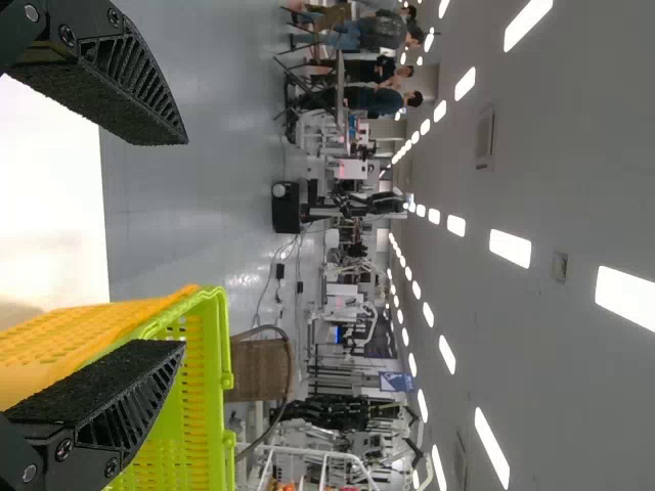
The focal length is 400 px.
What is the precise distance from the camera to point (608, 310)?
270.8cm

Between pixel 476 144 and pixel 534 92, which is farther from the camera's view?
pixel 476 144

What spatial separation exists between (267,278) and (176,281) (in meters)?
2.221

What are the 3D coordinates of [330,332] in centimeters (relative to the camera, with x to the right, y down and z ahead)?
(7.9, 214.6, 944.5)

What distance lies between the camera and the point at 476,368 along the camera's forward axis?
18.236 ft

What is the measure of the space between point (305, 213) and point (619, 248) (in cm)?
308.2

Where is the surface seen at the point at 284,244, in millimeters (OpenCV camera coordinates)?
(-570, 45, 5382)

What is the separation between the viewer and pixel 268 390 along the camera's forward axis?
201.2 centimetres

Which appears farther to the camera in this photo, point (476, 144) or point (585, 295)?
point (476, 144)

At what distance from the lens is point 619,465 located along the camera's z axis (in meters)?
2.556

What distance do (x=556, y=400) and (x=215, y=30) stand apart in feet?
13.158

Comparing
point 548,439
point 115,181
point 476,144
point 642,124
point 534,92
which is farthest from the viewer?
point 476,144

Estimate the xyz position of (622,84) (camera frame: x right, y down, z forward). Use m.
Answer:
(1.987, -1.057, 2.670)

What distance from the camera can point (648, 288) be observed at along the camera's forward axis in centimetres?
228.8

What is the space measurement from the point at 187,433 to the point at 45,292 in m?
0.254

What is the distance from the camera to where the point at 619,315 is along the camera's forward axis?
2594 millimetres

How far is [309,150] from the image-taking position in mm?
7136

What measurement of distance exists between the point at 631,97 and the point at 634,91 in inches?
1.49

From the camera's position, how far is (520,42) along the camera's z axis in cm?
441.4

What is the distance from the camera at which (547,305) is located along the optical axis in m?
3.605

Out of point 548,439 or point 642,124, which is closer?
point 642,124

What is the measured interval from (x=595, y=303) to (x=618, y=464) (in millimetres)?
1042

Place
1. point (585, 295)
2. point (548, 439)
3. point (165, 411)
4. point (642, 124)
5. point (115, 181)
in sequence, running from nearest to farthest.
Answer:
point (165, 411), point (115, 181), point (642, 124), point (585, 295), point (548, 439)
